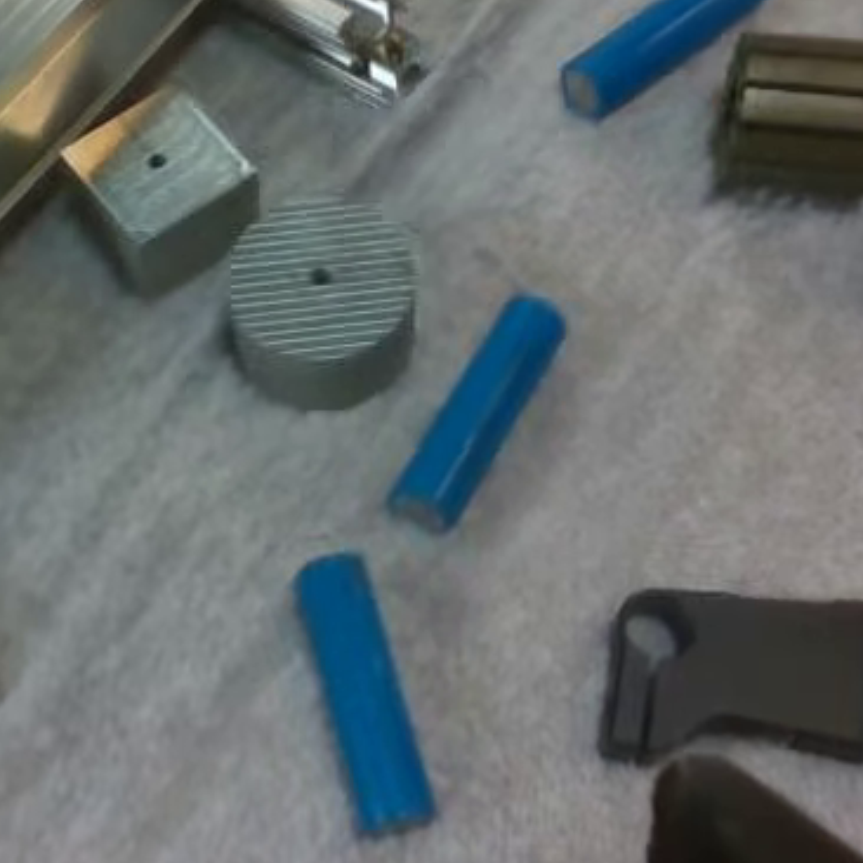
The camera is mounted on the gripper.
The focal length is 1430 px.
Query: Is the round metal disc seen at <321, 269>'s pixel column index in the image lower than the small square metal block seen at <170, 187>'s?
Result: no
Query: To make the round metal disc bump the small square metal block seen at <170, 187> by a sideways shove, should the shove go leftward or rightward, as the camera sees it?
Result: leftward
